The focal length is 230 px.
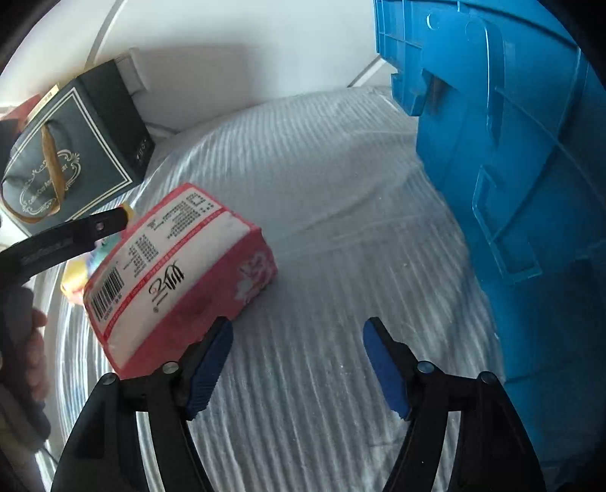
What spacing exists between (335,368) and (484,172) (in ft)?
0.404

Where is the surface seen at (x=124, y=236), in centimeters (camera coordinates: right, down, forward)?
(-10.8, -1.3, 11.5)

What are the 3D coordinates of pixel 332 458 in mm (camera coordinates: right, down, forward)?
(19, 112, 95)

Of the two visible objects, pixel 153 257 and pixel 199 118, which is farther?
pixel 199 118

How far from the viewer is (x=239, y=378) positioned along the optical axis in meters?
0.124

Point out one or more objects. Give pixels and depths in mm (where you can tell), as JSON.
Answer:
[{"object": "blue crate", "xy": [511, 170]}, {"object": "barcode", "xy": [107, 295], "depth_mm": 96}]

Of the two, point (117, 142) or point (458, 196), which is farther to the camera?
point (117, 142)

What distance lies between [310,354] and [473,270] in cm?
13.4

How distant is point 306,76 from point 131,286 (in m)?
0.373

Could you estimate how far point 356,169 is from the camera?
0.659 ft

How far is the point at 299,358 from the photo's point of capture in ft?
0.417

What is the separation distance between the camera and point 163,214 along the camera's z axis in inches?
4.74

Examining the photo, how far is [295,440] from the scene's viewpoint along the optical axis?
103mm

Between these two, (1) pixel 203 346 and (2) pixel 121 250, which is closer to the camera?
(1) pixel 203 346

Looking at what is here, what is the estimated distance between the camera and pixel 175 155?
0.256m

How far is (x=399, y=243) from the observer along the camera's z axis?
0.517 ft

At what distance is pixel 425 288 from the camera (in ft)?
0.454

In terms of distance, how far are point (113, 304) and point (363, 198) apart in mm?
190
